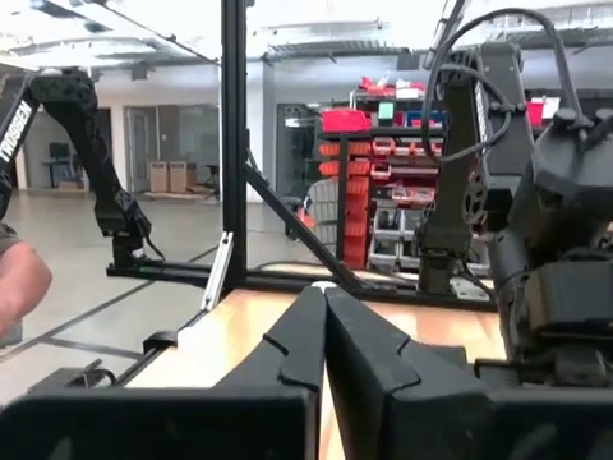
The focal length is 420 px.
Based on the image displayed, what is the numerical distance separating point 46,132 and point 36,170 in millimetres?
470

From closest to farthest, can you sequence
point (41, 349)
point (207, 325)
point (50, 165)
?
point (207, 325)
point (41, 349)
point (50, 165)

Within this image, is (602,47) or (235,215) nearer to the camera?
(235,215)

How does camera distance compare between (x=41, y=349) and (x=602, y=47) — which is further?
(x=602, y=47)

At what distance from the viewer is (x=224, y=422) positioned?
3.5 cm

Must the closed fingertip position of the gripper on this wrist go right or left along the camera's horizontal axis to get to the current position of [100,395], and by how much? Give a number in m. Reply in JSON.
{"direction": "left", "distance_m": 0.021}

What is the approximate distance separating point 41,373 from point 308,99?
12.946ft

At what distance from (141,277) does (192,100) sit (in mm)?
4450

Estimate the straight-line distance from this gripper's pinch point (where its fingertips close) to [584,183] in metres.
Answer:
0.210

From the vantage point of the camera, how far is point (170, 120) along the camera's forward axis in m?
4.861

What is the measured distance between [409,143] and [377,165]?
210 millimetres

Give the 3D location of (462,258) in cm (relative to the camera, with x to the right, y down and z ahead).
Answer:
(25.6, 4.7, 69.7)

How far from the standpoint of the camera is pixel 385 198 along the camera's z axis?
2246mm

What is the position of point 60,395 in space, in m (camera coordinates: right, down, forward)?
(-0.021, 0.014, 0.033)

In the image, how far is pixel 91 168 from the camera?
0.709m

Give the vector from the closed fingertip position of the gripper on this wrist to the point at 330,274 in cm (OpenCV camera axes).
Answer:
(4.0, 6.5, 68.6)

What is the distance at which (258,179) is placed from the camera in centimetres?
72.4

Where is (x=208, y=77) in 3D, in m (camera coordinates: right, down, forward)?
(-1.162, -1.805, 4.807)

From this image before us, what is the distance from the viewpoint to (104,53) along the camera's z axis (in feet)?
15.522

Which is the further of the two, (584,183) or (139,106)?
(139,106)

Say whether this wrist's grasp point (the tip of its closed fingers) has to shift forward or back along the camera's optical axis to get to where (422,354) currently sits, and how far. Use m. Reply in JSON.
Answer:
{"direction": "back", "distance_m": 0.040}

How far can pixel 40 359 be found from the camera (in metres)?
2.119

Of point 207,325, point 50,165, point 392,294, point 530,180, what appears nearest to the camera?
point 530,180

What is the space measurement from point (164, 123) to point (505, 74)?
4.966 metres

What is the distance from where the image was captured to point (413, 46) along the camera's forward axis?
4733 mm

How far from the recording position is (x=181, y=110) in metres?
4.849

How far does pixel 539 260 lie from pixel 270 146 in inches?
188.91
